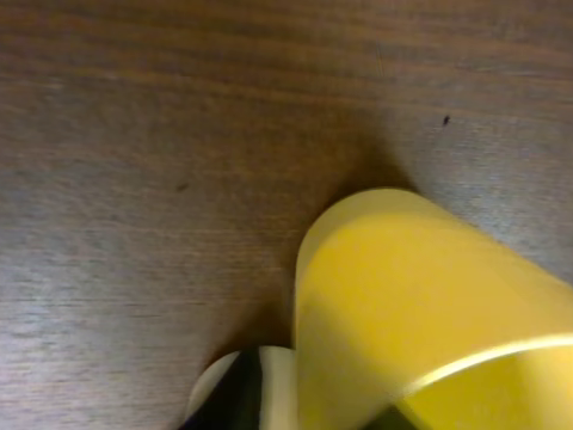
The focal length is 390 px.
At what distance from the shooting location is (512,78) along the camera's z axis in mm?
121

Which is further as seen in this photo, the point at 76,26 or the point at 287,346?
the point at 287,346

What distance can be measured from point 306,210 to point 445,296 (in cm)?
7.8

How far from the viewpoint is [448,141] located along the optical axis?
0.13m

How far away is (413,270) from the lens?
7.2 centimetres

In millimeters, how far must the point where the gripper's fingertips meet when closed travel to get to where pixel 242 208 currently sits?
55

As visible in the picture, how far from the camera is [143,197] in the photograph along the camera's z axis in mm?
129

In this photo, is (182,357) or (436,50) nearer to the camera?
(436,50)

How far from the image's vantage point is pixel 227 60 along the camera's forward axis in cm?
11.3

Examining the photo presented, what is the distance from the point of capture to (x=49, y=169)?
123 mm

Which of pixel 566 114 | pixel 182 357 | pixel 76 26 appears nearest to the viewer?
pixel 76 26

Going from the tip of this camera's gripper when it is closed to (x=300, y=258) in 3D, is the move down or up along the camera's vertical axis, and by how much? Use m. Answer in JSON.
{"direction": "up", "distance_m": 0.018}

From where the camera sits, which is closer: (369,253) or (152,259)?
(369,253)

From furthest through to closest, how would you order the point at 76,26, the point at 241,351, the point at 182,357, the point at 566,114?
1. the point at 182,357
2. the point at 566,114
3. the point at 76,26
4. the point at 241,351

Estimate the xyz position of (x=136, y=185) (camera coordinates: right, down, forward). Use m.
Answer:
(-0.048, -0.009, 0.127)

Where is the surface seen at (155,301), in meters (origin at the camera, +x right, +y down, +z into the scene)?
(-0.049, 0.032, 0.147)

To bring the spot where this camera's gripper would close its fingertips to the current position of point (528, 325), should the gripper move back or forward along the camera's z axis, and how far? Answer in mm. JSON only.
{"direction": "back", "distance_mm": 43}

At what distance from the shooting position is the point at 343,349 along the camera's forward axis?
0.226 feet

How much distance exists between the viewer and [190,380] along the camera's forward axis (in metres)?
0.17

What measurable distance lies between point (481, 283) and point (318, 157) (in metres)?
0.07

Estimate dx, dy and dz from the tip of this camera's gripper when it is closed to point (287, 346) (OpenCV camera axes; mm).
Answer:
(-3, 21, 65)

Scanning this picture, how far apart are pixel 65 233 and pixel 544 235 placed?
0.581 feet

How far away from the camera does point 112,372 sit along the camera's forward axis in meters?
0.16

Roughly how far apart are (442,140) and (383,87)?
0.091ft

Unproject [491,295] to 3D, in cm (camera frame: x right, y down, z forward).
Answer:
(3.2, 1.3, 5.9)

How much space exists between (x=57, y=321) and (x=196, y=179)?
0.257 ft

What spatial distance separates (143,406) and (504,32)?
197 millimetres
